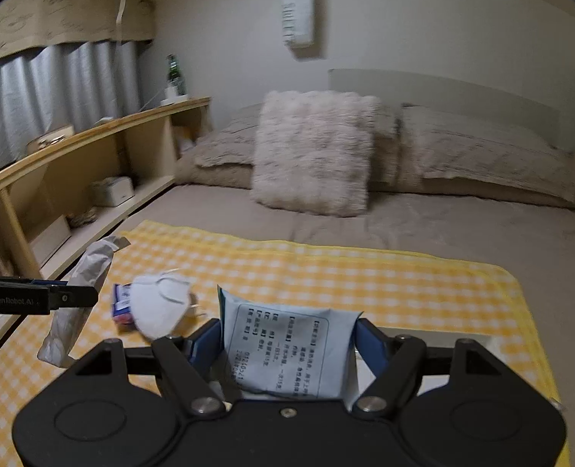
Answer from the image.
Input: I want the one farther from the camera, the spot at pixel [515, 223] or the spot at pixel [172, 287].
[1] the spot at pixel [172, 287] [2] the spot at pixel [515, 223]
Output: [2]
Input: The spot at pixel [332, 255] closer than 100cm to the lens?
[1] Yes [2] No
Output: [1]
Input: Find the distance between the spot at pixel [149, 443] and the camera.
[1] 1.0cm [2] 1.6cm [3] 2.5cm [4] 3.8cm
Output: [4]
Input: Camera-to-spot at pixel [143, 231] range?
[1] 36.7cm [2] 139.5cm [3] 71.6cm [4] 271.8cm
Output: [3]
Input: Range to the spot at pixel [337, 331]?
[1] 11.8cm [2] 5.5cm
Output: [1]
